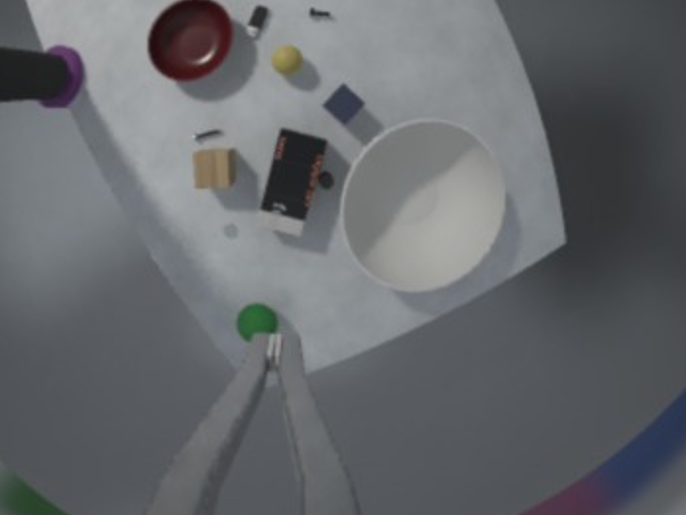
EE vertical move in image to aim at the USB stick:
Up.
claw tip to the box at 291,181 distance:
25.6 centimeters.
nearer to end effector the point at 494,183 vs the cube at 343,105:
The cube at 343,105.
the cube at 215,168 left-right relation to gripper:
Left.
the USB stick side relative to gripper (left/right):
Left.
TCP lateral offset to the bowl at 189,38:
Left by 12.7 centimeters.
